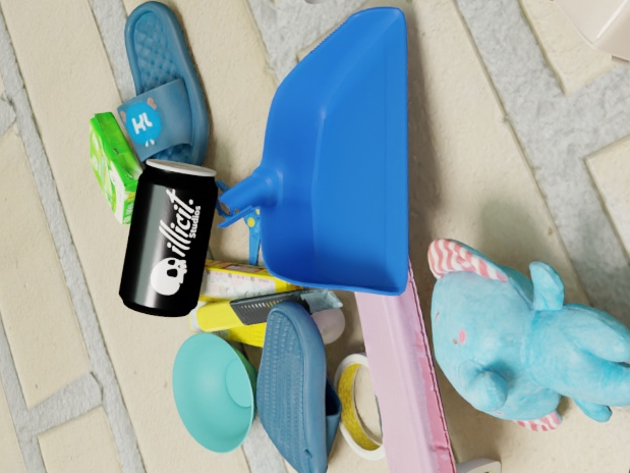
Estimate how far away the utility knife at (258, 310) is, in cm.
88.7
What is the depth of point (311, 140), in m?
0.807
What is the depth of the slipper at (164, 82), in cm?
99.4
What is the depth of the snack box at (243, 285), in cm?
94.4
